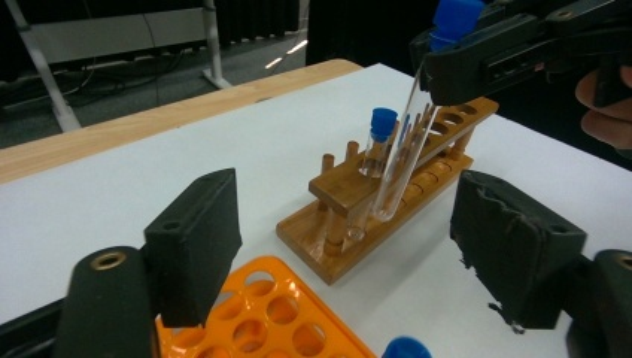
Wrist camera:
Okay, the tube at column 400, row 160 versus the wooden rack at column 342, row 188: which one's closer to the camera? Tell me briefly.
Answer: The tube is the nearer one.
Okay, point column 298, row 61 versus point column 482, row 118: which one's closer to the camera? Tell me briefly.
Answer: Point column 482, row 118 is the nearer one.
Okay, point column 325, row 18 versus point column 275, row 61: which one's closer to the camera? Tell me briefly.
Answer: Point column 325, row 18 is the nearer one.
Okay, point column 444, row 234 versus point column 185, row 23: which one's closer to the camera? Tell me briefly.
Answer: Point column 444, row 234 is the nearer one.
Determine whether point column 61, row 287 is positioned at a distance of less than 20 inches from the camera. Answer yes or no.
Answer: Yes
